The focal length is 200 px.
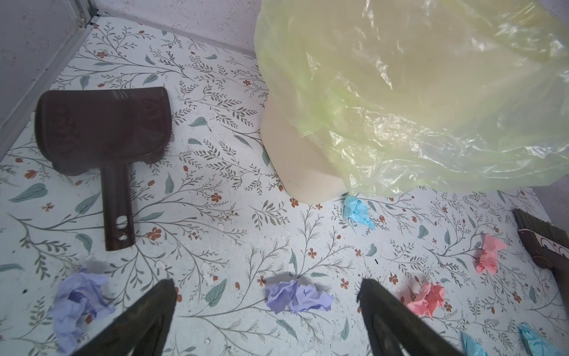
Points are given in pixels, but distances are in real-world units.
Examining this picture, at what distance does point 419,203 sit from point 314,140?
362 millimetres

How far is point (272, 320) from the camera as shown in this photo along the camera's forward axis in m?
0.256

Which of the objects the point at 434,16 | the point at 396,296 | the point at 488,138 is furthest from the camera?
the point at 396,296

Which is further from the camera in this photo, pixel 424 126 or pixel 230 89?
pixel 230 89

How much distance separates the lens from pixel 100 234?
0.811 feet

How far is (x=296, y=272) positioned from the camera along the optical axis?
29.0 cm

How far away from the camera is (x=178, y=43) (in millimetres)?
418

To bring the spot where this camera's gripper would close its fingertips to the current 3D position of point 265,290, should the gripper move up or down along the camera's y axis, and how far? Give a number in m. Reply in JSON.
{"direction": "down", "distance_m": 0.093}

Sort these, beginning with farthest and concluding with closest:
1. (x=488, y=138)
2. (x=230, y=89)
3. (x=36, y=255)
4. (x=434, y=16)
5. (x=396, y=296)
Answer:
(x=230, y=89), (x=396, y=296), (x=36, y=255), (x=488, y=138), (x=434, y=16)

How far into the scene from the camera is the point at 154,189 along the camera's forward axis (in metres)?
0.286

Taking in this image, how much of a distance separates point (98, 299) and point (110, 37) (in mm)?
424

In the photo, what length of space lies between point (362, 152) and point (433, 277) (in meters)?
0.338

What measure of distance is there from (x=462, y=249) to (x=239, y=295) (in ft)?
1.446

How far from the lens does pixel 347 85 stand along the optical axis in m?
0.141

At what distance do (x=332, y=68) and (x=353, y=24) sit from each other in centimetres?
2.6

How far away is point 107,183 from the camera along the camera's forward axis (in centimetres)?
26.0

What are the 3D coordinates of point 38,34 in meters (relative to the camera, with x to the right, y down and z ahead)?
(-0.397, -0.233, 0.344)

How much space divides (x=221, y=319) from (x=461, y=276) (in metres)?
0.427

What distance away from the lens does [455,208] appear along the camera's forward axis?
1.427 feet

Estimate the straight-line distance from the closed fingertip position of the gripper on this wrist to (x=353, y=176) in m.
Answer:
0.114

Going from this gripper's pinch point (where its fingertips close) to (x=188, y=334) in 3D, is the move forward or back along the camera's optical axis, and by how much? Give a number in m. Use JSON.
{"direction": "back", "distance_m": 0.032}

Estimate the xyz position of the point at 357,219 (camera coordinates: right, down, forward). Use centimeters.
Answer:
(15.3, 6.7, 33.9)

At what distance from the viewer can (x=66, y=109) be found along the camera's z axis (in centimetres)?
29.3

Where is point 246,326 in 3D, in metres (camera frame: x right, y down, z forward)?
(-0.025, 0.173, 0.246)

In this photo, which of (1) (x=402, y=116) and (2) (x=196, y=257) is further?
(2) (x=196, y=257)

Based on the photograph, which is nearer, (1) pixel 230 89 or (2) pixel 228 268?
(2) pixel 228 268

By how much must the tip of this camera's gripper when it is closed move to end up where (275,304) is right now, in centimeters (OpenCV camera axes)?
(1.1, 10.3, 16.2)
